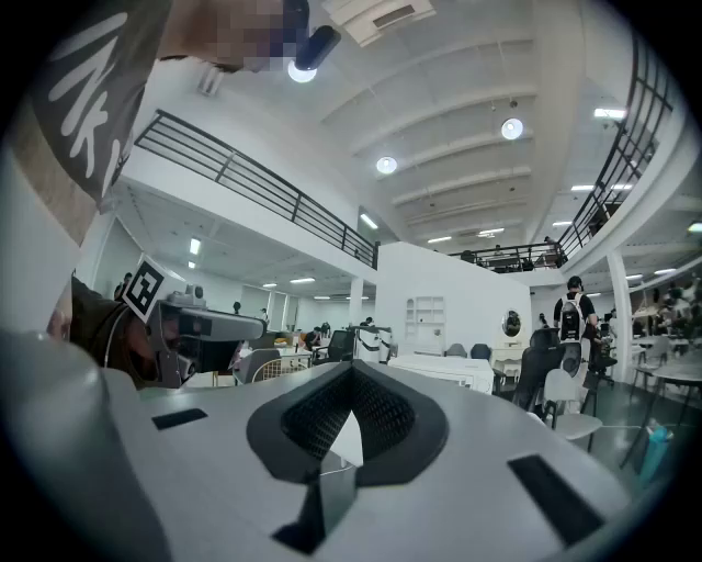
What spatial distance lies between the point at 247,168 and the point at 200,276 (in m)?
5.30

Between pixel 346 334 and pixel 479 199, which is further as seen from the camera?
pixel 479 199

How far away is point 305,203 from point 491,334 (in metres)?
5.10

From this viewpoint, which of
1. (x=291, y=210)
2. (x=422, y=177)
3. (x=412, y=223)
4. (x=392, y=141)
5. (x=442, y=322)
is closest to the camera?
(x=291, y=210)

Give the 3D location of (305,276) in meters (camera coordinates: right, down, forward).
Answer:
(-1.531, -0.136, 5.390)

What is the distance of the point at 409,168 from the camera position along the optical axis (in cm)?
503.6

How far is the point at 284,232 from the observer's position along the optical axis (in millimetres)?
2727

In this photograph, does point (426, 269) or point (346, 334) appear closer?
point (346, 334)

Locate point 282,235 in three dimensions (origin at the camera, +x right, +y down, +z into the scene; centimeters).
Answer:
(-119.2, -77.3, 268.7)

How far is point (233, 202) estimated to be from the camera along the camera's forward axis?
6.667ft

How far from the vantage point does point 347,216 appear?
4611 mm

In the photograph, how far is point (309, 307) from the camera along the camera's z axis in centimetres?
858.1

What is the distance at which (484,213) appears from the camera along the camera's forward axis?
19.657ft

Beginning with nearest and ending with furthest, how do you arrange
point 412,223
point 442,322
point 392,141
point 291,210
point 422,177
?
point 291,210 → point 442,322 → point 392,141 → point 422,177 → point 412,223

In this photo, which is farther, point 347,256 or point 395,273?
point 395,273

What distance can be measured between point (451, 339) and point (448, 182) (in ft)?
18.17

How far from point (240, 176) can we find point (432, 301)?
4.82 metres

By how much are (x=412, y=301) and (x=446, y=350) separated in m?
1.47

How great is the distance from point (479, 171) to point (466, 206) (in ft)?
5.73

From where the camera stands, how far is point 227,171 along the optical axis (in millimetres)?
2082

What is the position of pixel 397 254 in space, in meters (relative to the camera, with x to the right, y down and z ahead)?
(1.379, -0.779, 4.811)

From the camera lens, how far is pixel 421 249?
4393mm

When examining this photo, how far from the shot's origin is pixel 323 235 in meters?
3.89
